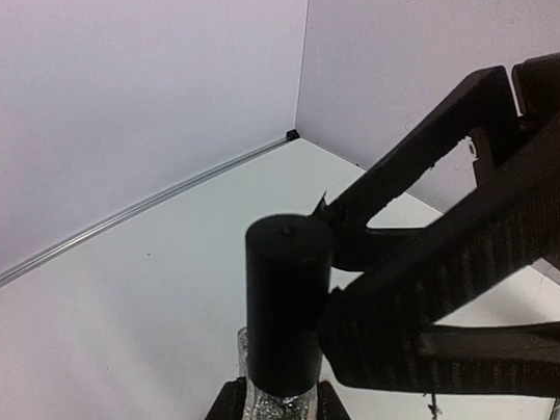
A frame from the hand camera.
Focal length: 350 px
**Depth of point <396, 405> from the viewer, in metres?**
0.353 m.

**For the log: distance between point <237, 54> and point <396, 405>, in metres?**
0.639 m.

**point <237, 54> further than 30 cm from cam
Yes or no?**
Yes.

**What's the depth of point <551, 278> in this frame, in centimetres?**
52.1 cm.

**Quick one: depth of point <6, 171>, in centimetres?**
41.3 cm.

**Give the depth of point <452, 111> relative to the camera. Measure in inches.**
3.7 in.

